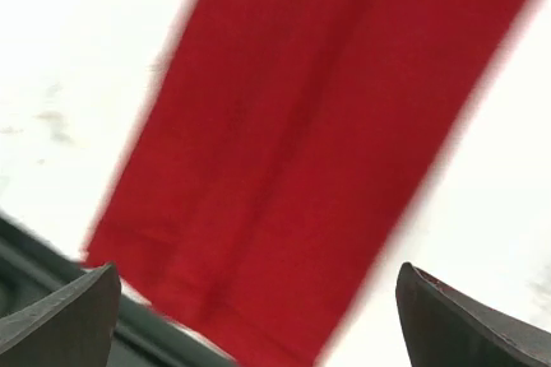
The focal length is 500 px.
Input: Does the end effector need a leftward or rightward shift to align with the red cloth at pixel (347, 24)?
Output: Right
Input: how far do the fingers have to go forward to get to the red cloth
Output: About 18.2 cm
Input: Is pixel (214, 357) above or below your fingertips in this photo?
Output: Below
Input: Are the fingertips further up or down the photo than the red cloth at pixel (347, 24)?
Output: Down
